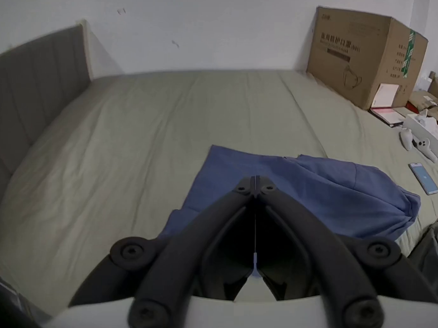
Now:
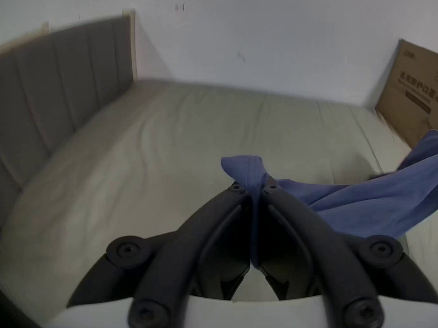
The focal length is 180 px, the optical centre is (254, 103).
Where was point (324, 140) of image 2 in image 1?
[248, 94]
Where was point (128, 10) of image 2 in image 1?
[80, 20]
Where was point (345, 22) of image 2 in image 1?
[261, 0]
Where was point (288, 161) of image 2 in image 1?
[213, 109]
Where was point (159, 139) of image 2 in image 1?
[115, 112]
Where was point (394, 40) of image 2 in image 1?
[313, 9]
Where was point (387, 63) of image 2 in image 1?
[308, 28]
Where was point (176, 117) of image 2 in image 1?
[127, 97]
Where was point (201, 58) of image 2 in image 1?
[144, 50]
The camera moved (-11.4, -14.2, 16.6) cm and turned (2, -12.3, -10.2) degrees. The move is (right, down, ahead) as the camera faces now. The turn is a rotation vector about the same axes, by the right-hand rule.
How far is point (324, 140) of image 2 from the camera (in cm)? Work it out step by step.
Match in image 1: (248, 94)
Lens distortion: too large to triangulate
Estimated depth ≈ 64.4 cm
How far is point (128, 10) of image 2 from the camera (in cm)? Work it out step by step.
Match in image 1: (80, 20)
Lens distortion: too large to triangulate
Estimated depth ≈ 69.9 cm
